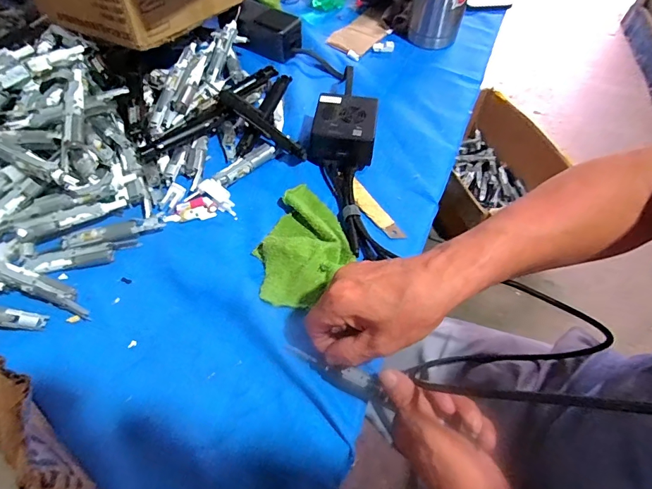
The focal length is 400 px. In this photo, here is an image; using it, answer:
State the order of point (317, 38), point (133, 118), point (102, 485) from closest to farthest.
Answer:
point (102, 485), point (133, 118), point (317, 38)

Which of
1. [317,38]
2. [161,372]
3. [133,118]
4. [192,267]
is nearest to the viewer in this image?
[161,372]

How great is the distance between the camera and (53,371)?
340mm

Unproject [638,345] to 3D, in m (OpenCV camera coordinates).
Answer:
(0.810, 0.262, 1.085)

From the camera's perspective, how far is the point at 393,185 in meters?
0.473

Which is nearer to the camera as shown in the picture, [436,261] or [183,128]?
[436,261]

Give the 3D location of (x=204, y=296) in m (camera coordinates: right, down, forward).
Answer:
(-0.118, 0.050, 0.381)

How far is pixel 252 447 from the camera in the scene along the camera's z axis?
1.039 feet

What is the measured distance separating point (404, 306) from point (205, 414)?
0.189 meters

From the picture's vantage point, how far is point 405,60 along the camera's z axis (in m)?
0.606

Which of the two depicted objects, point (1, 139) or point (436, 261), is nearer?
point (436, 261)

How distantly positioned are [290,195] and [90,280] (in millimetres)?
223

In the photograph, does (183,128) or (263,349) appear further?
(183,128)

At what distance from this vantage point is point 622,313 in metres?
1.102

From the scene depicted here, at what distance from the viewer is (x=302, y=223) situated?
0.431m

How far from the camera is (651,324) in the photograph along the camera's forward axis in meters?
1.078

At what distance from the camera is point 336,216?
1.452ft

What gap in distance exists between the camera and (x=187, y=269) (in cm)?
39.5

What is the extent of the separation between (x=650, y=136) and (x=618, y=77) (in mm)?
333

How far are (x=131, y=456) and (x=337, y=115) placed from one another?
15.47 inches

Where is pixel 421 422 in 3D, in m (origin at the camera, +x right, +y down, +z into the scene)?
(0.072, 0.134, 0.306)

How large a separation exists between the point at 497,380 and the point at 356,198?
9.46 inches

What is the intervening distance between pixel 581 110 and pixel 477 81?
1.127 meters
